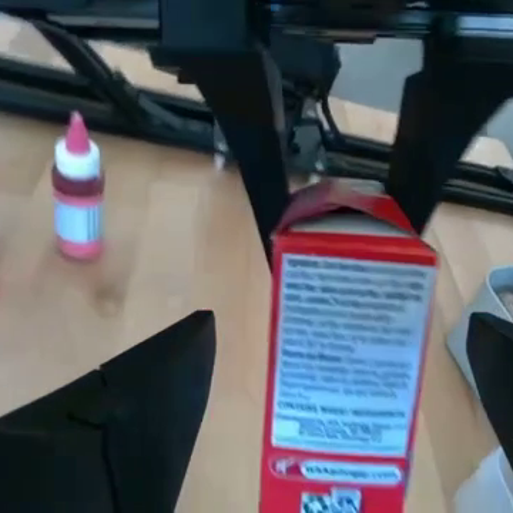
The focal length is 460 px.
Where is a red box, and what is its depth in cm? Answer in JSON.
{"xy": [354, 261], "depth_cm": 11.3}
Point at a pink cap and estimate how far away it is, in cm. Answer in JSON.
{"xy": [79, 136], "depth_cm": 30.0}
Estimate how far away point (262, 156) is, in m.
0.132
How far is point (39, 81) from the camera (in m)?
0.472
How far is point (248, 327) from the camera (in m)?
0.373
